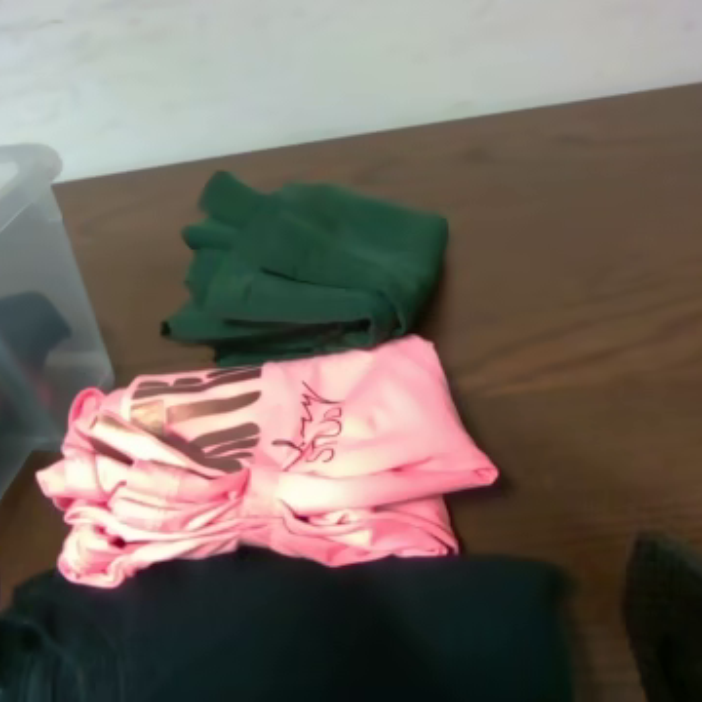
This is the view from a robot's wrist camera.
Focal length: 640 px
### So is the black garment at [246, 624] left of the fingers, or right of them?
left

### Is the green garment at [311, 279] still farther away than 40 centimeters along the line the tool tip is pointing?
no

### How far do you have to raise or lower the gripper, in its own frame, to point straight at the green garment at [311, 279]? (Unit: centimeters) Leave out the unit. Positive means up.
-3.3

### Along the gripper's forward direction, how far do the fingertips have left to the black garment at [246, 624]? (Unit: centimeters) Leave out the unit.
9.0

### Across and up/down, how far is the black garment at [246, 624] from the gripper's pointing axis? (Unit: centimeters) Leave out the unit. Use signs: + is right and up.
-2.2, -11.0

